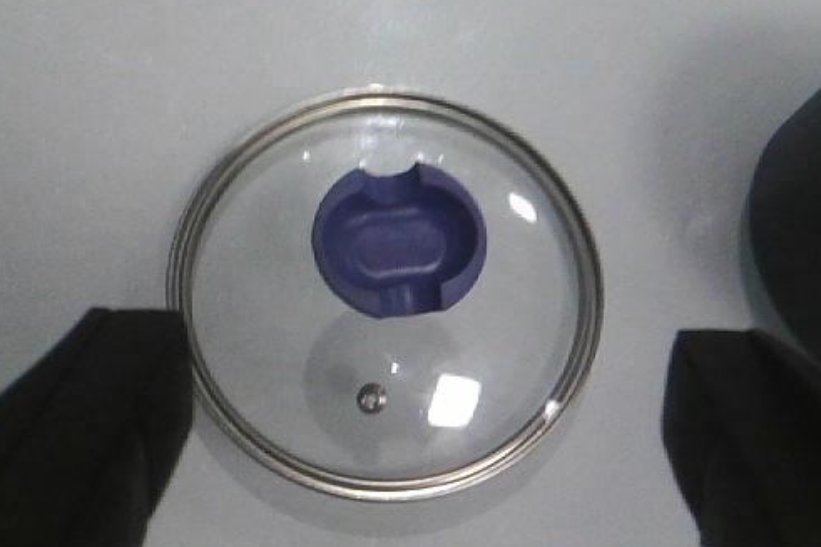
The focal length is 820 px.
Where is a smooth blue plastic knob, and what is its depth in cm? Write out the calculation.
Location: (397, 241)
Endpoints: (313, 248), (484, 233)
Size in pixels = √((484 − 313)² + (248 − 233)²) = 172 px
Actual size ≈ 6.0 cm
Distance = focal length × actual size / size in pixels = 820 × 6.0 / 172 = 28.6 cm
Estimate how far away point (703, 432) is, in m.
0.094
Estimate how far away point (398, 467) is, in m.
0.306
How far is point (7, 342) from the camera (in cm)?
31.0
